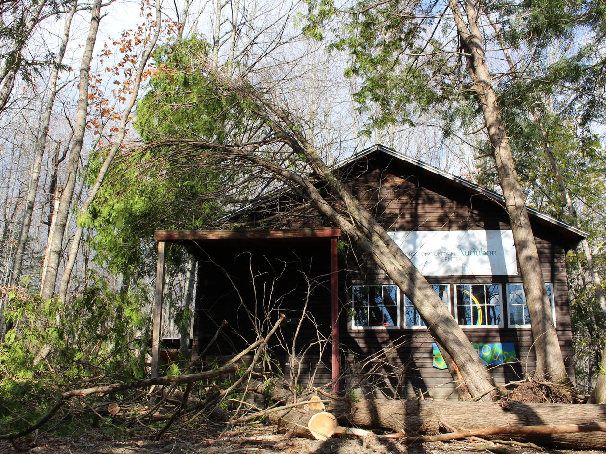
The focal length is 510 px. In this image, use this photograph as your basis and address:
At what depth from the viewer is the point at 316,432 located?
19.5 feet

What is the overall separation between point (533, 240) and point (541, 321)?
146cm

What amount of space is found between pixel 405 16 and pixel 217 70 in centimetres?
443

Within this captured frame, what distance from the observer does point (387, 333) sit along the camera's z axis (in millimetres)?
10925

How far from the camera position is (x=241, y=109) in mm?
10590

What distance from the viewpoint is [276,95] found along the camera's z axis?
10089 millimetres

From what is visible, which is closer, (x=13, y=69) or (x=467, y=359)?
(x=467, y=359)

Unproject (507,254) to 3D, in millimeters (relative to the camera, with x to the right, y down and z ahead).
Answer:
(4423, 589, 11055)

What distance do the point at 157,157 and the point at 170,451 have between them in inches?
227

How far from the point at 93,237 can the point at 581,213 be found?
54.9 feet

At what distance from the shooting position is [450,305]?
35.9 feet

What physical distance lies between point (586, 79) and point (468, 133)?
3.21 metres

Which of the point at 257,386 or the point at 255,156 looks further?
the point at 255,156

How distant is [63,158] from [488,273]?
15.7m

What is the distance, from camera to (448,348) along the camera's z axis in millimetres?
8328

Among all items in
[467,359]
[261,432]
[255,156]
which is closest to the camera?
[261,432]

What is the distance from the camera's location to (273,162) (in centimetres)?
984

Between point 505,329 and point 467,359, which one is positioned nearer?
point 467,359

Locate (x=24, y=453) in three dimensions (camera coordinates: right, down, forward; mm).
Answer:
(-2799, 2275, 5035)

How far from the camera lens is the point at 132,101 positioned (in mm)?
13545

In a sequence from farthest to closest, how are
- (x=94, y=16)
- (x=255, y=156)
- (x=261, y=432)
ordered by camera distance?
(x=94, y=16) → (x=255, y=156) → (x=261, y=432)

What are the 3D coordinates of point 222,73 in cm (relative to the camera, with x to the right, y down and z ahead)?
(-160, -304, 1003)

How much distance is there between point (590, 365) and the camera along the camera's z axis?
15972mm
